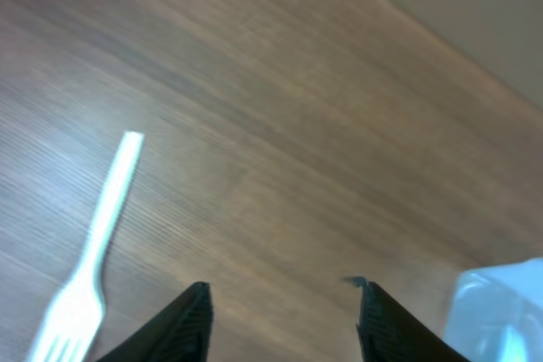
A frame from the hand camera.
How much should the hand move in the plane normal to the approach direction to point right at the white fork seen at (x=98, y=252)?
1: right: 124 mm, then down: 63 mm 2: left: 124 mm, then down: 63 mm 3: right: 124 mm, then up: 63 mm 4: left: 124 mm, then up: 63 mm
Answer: 2
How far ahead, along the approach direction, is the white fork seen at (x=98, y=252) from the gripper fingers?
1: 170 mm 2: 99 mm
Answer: 2
